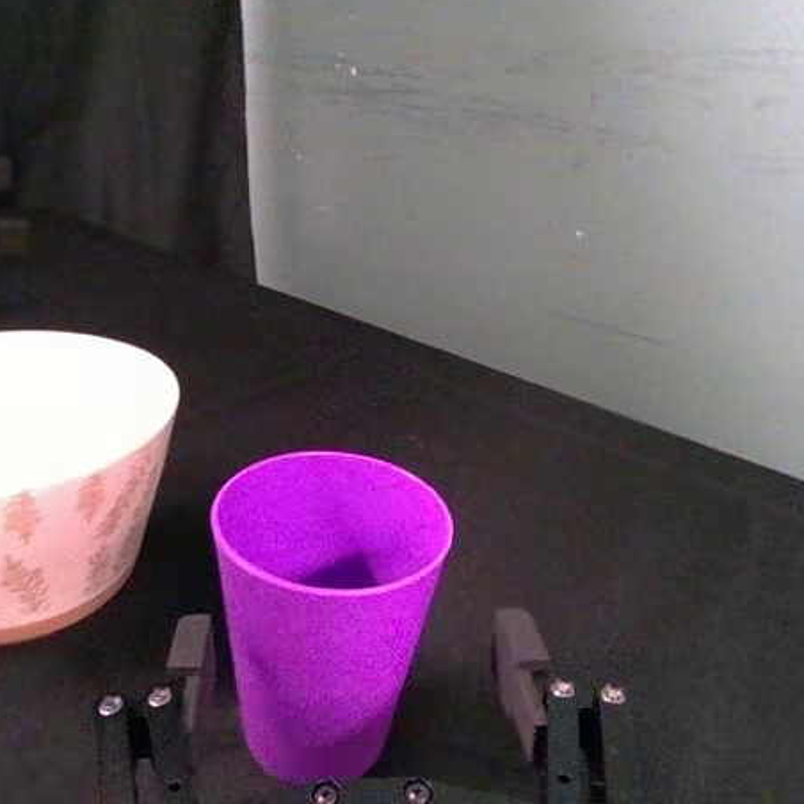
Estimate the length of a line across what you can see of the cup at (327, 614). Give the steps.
Real span ≈ 5.5 cm
Opposite edges: (227, 630), (431, 598)
Span in pixels = √((431 − 227)² + (630 − 598)²) = 206 px
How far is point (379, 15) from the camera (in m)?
0.805
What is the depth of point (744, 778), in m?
0.225
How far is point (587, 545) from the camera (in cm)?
32.2
